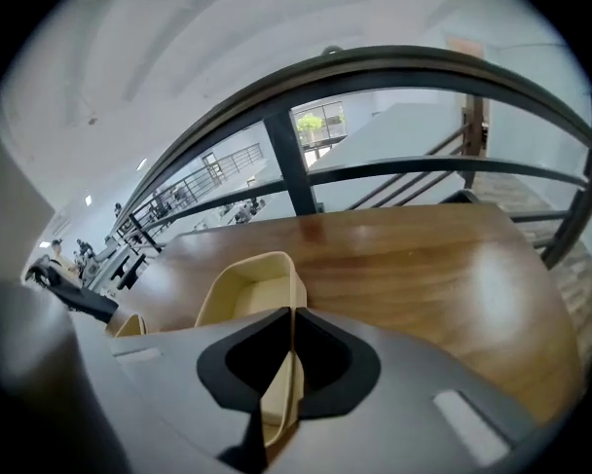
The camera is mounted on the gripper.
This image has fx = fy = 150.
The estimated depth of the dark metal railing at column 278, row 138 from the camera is 279 millimeters.
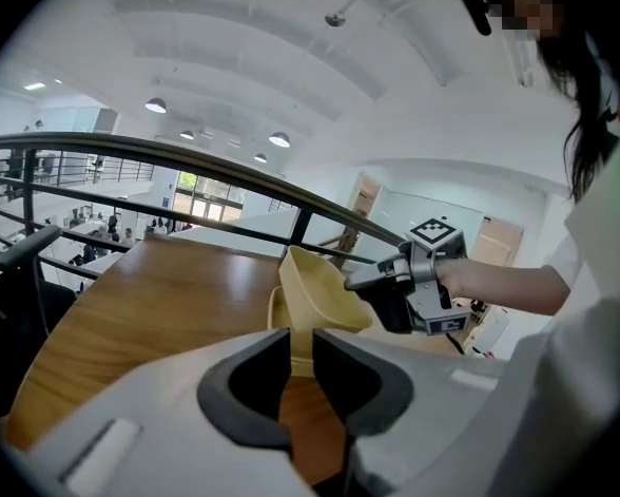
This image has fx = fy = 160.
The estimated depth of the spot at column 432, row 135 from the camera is 1573 millimeters.
